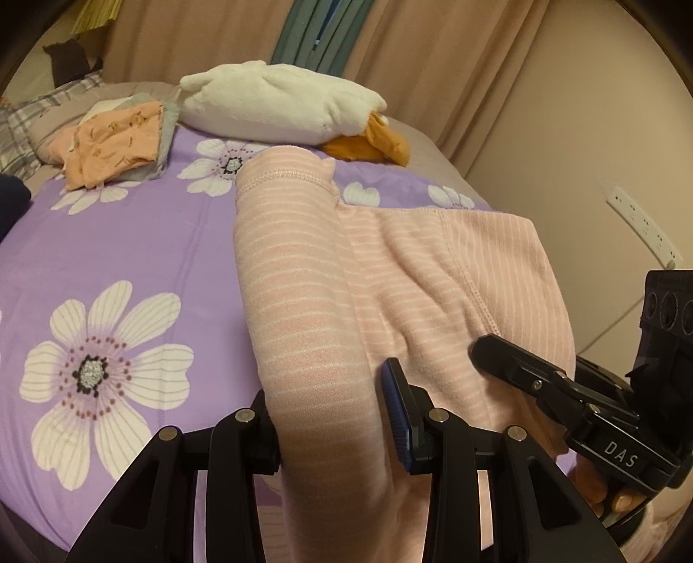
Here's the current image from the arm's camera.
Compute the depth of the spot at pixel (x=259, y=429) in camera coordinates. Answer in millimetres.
I'd say 74 mm.
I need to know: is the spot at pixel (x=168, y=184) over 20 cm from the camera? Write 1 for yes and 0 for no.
1
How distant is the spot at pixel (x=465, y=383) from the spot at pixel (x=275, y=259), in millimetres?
About 105 mm, straight-line.
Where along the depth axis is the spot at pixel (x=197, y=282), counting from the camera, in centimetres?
Approximately 30.3 cm.
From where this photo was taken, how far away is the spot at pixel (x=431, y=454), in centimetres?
The camera is 6.6 cm from the spot at pixel (x=431, y=454).
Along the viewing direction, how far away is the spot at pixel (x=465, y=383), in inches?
4.7 in.
